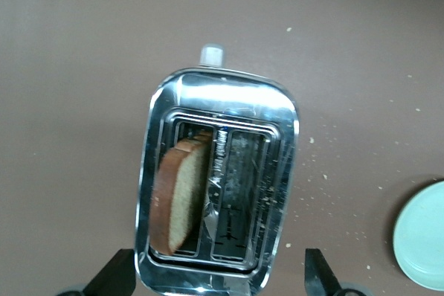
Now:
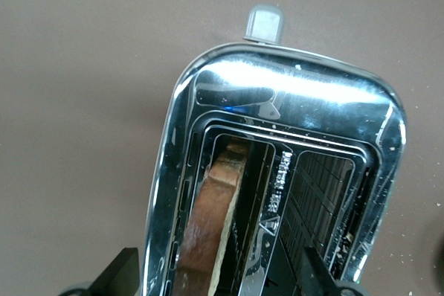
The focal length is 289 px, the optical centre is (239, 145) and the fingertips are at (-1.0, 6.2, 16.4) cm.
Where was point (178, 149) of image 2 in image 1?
[155, 132]
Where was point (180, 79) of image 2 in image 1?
[156, 90]
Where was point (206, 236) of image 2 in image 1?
[168, 175]
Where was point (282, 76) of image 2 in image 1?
[215, 85]
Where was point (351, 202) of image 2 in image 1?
[269, 163]
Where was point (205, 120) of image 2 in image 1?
[171, 113]
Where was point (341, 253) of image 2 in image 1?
[267, 199]
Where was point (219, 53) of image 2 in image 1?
[179, 73]
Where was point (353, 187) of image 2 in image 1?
[269, 152]
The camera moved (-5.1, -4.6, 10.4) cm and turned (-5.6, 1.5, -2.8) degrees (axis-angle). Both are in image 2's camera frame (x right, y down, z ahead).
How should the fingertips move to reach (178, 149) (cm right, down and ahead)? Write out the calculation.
Match in image 1: (155, 132)
Lens distortion: small
With the camera's turn undone = (155, 132) rotated by (5.6, -1.5, 2.8) degrees = (147, 99)
Disparity in y = 99 - 149 = -50 px
Pixels from centre = 99 - 145 = -46 px
Depth = (focal length · move down - pixels from centre · move ahead) / disparity = (289 · (-4.6) - (-46) · 10.4) / (-50) = (-1329.4 - (-478.4)) / (-50) = -851 / (-50) = 17.0 cm
Right of the camera = (x - centre x) · depth / focal length = (178 - 239) · 17.0 / 289 = -3.6 cm
Down from the camera = (y - centre y) · depth / focal length = (149 - 145) · 17.0 / 289 = 0.2 cm
From the fingertips = (right, down, depth) - fingertips = (-3.6, 0.2, 17.0) - (-1.0, 6.2, 16.4) = (-2.6, -6.0, 0.6) cm
Would closing now pinch that exact spot? no
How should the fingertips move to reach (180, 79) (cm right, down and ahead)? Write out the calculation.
Match in image 1: (156, 90)
Lens distortion: small
With the camera's turn undone = (156, 90) rotated by (5.6, -1.5, 2.8) degrees = (149, 55)
Disparity in x = 149 - 180 = -31 px
Pixels from centre = 149 - 239 = -90 px
Depth = (focal length · move right - pixels from centre · move ahead) / disparity = (289 · (-5.1) - (-90) · 10.4) / (-31) = (-1473.9 - (-936)) / (-31) = -537.9 / (-31) = 17.4 cm
Right of the camera = (x - centre x) · depth / focal length = (180 - 239) · 17.4 / 289 = -3.6 cm
Down from the camera = (y - centre y) · depth / focal length = (79 - 145) · 17.4 / 289 = -4.0 cm
From the fingertips = (right, down, depth) - fingertips = (-3.6, -4.0, 17.4) - (-1.0, 6.2, 16.4) = (-2.6, -10.2, 1.0) cm
Would closing now pinch that exact spot? no
